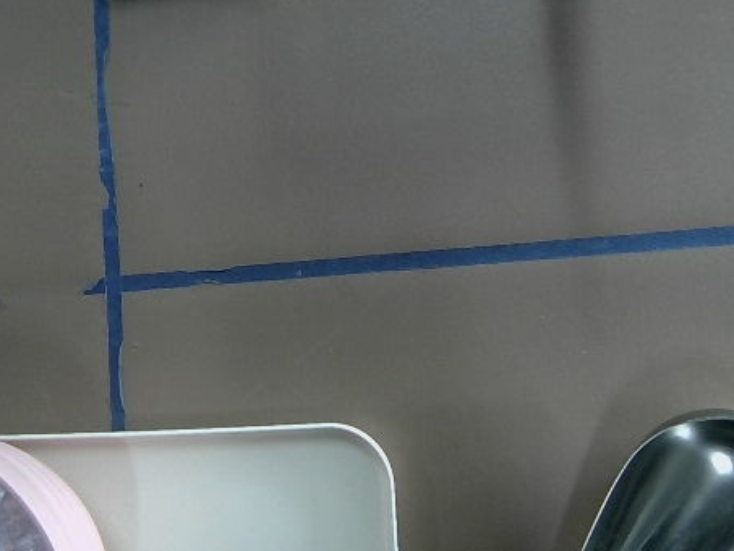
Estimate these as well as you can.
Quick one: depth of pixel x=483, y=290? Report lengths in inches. About 16.3 inches from the camera.
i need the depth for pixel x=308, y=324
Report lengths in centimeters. Roughly 43.1 centimeters from the viewpoint.
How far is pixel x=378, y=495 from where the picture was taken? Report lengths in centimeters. Estimated at 41.6 centimeters.
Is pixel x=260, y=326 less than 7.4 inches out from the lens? No.
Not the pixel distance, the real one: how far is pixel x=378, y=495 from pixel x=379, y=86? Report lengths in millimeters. Around 230 millimeters, point to point.
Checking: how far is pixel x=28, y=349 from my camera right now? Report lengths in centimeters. The depth is 46.1 centimeters.
